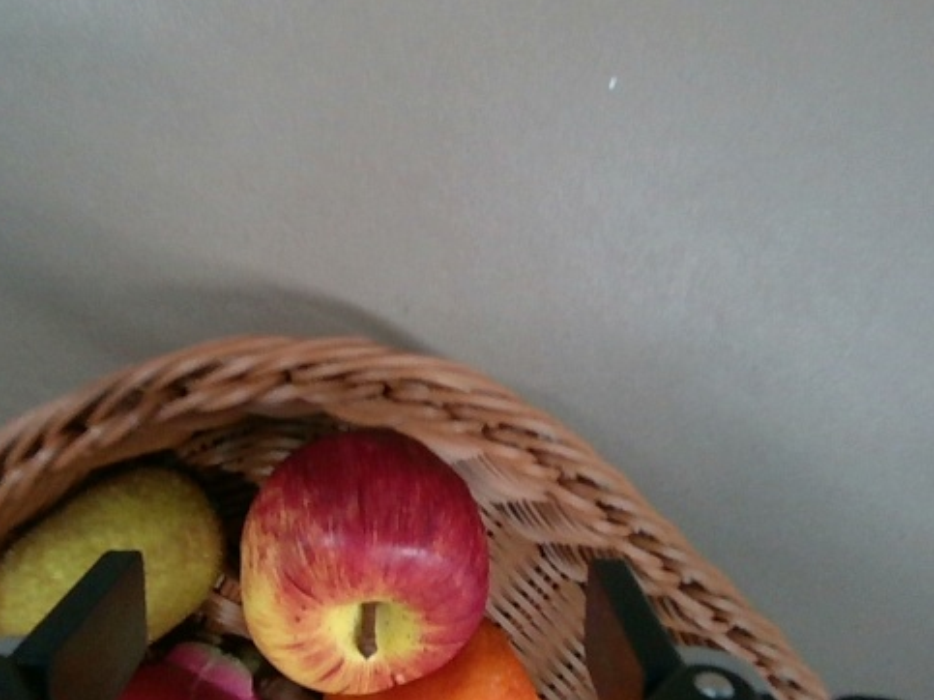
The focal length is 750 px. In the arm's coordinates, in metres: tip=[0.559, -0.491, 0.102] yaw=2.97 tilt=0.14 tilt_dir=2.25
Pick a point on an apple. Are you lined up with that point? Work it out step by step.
Apple: at (362, 540)
Going straight down, the gripper lands at: (362, 548)
Offset right in the picture: about 0.000 m
Offset up in the picture: about 0.001 m
Picture right, in the arm's axes = (cos(yaw), sin(yaw)) = (cos(2.97), sin(2.97)) = (-0.985, 0.171)
Picture up, in the arm's axes = (-sin(yaw), cos(yaw)) = (-0.171, -0.985)
Move = offset right * picture right + offset up * picture up = 0.000 * (-0.985, 0.171) + 0.001 * (-0.171, -0.985) = (0.000, -0.001) m
New position = tip + move = (0.559, -0.491) + (0.000, -0.001) = (0.559, -0.492) m
Distance to move = sqrt(0.000^2 + (-0.001)^2) = 0.001 m
Lined up (within 0.02 m)? 0.001 < 0.02, so yes
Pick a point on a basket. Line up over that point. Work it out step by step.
Basket: at (229, 405)
Going straight down, the gripper lands at: (362, 548)
Offset right in the picture: about -0.032 m
Offset up in the picture: about 0.035 m
Picture right, in the arm's axes = (cos(yaw), sin(yaw)) = (cos(2.97), sin(2.97)) = (-0.985, 0.171)
Picture up, in the arm's axes = (-sin(yaw), cos(yaw)) = (-0.171, -0.985)
Move = offset right * picture right + offset up * picture up = -0.032 * (-0.985, 0.171) + 0.035 * (-0.171, -0.985) = (0.026, -0.040) m
New position = tip + move = (0.559, -0.491) + (0.026, -0.040) = (0.585, -0.531) m
Distance to move = sqrt(0.026^2 + (-0.040)^2) = 0.048 m
Lined up before moving (within 0.02 m)? 0.048 >= 0.02, so no
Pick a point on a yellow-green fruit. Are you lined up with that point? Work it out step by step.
Yellow-green fruit: at (151, 511)
Going straight down, the gripper lands at: (362, 548)
Offset right in the picture: about -0.056 m
Offset up in the picture: about 0.003 m
Picture right, in the arm's axes = (cos(yaw), sin(yaw)) = (cos(2.97), sin(2.97)) = (-0.985, 0.171)
Picture up, in the arm's axes = (-sin(yaw), cos(yaw)) = (-0.171, -0.985)
Move = offset right * picture right + offset up * picture up = -0.056 * (-0.985, 0.171) + 0.003 * (-0.171, -0.985) = (0.055, -0.013) m
New position = tip + move = (0.559, -0.491) + (0.055, -0.013) = (0.614, -0.504) m
Distance to move = sqrt(0.055^2 + (-0.013)^2) = 0.057 m
Lined up (within 0.02 m)? 0.057 >= 0.02, so no
